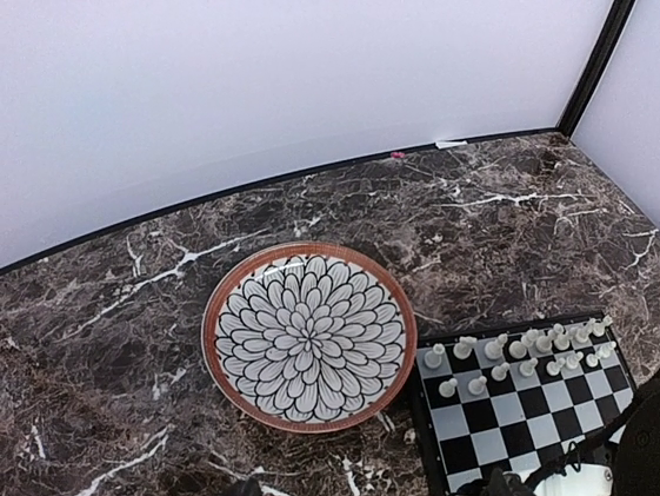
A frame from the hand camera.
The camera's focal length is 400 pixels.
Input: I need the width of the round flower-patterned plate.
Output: Roughly 20.3 centimetres.
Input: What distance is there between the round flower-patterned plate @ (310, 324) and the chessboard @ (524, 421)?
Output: Roughly 23.7 centimetres.
